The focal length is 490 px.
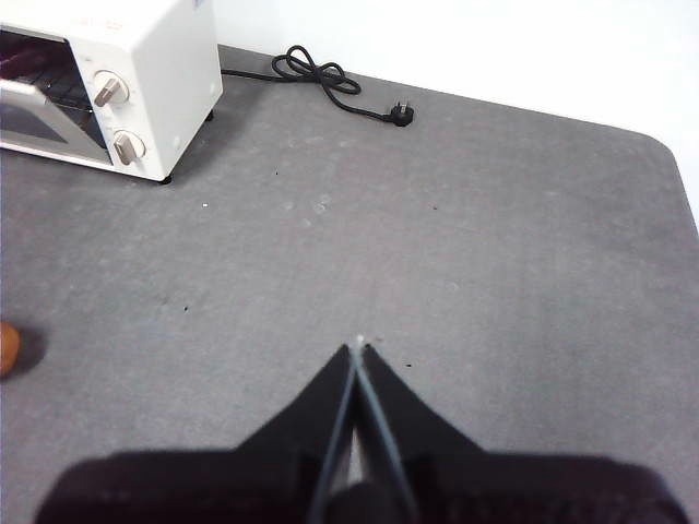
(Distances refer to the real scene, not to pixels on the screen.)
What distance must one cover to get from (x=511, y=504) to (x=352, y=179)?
0.660 metres

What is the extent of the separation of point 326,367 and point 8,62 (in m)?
0.636

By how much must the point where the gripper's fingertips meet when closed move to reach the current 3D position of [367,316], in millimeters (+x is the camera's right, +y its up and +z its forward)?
(11, -38, 426)

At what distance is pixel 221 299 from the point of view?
549 mm

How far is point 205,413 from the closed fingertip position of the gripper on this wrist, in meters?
0.384

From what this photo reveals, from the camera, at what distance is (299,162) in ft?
2.319

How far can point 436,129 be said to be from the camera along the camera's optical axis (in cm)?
79.4

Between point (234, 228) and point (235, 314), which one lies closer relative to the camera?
point (235, 314)

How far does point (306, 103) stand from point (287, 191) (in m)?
0.206

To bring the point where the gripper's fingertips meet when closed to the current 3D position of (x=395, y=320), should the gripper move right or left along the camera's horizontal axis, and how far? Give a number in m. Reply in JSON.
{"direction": "right", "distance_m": 0.043}

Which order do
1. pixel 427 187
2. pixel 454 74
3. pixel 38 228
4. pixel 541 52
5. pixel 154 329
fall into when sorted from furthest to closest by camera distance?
1. pixel 454 74
2. pixel 541 52
3. pixel 427 187
4. pixel 38 228
5. pixel 154 329

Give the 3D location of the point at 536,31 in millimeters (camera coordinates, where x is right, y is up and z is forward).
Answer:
(270, 348, 750)

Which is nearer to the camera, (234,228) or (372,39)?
(234,228)

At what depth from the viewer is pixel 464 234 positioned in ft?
2.151

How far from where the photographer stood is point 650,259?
0.664 m

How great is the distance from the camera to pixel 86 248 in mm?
570

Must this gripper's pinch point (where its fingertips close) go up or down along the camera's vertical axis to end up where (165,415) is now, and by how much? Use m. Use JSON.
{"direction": "down", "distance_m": 0.120}

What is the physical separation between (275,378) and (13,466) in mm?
233

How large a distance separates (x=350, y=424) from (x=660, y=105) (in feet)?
2.929

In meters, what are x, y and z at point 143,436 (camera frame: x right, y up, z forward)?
(-0.195, -0.160, 0.450)

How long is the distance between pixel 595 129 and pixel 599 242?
0.275 m

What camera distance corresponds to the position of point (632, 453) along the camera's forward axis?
1.619 feet

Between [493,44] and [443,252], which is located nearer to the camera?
[443,252]

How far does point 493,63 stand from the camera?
80.7 centimetres

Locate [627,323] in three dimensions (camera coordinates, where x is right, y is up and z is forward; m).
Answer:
(0.322, -0.076, 0.593)

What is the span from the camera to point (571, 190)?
0.735 m

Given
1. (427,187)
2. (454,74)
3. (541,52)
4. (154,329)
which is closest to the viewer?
(154,329)
